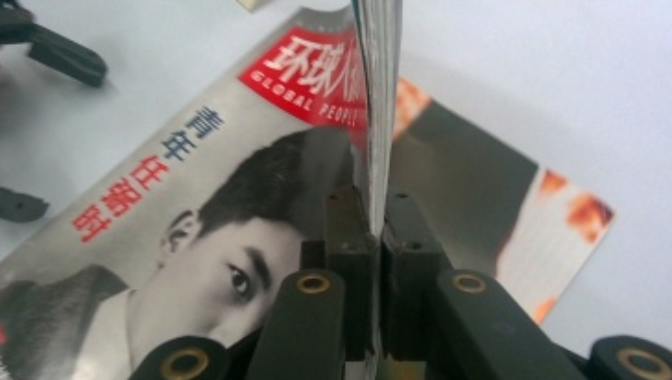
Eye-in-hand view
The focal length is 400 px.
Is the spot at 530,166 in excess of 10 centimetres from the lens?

Yep

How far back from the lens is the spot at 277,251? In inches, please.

About 7.4 inches

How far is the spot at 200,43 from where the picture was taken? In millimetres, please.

About 263 millimetres

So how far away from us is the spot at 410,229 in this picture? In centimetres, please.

About 8.6 centimetres

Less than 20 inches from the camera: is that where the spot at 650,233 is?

Yep

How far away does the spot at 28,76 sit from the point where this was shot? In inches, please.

About 10.4 inches

